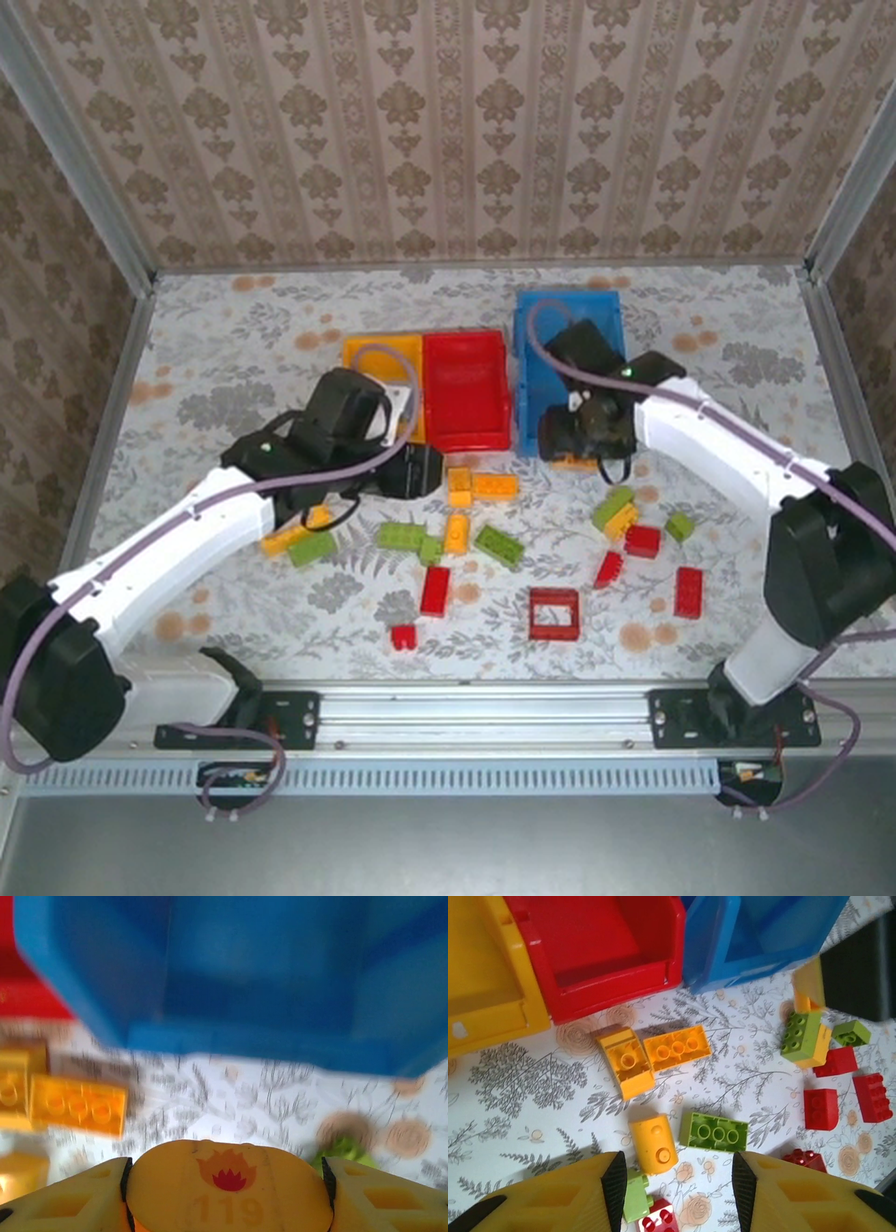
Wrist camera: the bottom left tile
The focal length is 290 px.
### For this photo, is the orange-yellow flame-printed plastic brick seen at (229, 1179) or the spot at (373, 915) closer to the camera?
the orange-yellow flame-printed plastic brick seen at (229, 1179)

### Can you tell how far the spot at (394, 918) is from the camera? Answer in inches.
5.6 in

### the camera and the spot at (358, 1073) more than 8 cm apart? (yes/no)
yes

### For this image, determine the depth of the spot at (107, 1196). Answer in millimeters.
70 mm

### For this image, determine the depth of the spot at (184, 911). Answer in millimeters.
184 mm

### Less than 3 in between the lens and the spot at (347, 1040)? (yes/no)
no

